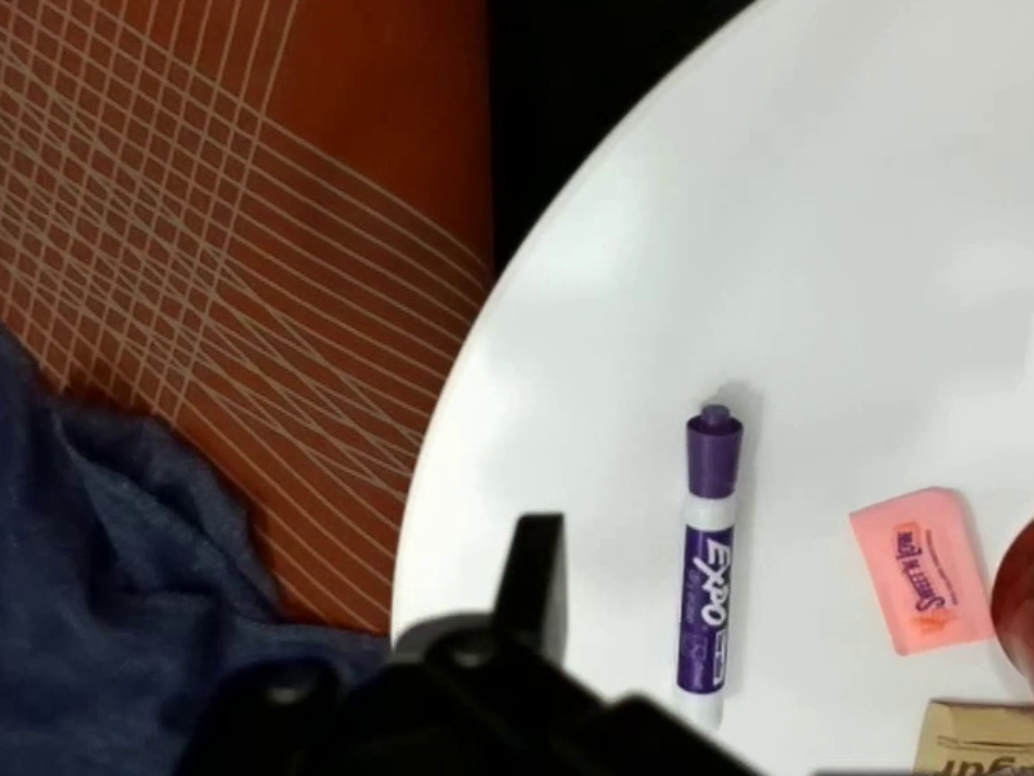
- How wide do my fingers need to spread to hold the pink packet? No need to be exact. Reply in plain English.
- The span of the pink packet from edge to edge is 4 centimetres.
